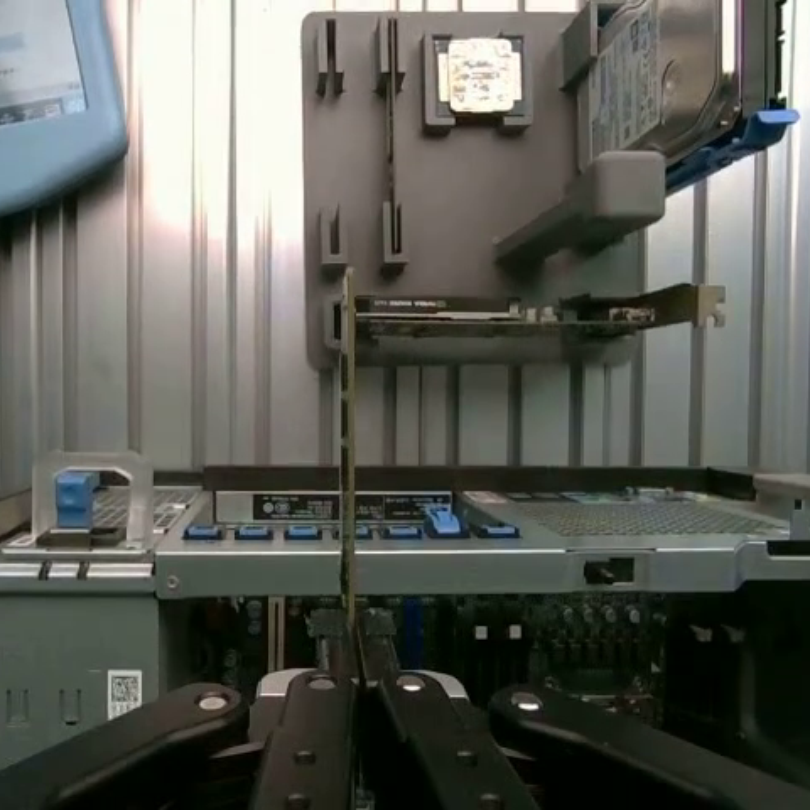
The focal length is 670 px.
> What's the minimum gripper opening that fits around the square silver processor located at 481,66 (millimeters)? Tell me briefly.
roughly 44 mm
